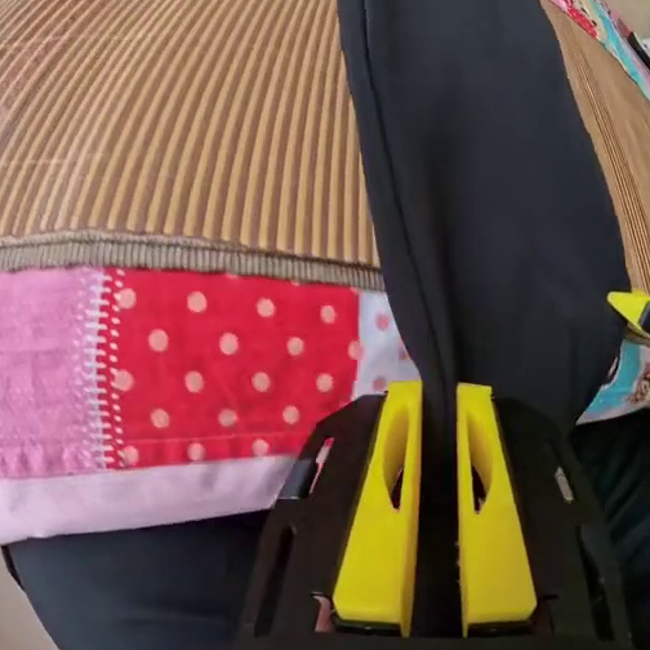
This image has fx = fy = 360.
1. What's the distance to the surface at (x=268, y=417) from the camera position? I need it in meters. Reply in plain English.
The z-distance from the camera to the surface at (x=268, y=417) is 0.177 meters.
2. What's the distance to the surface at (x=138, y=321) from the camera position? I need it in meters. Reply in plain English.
The z-distance from the camera to the surface at (x=138, y=321) is 0.159 meters.
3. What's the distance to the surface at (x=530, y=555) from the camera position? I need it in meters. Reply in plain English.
The z-distance from the camera to the surface at (x=530, y=555) is 0.055 meters.
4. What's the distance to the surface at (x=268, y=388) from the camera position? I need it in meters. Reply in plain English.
The z-distance from the camera to the surface at (x=268, y=388) is 0.178 meters.
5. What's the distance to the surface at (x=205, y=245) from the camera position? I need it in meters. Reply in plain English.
The z-distance from the camera to the surface at (x=205, y=245) is 0.174 meters.
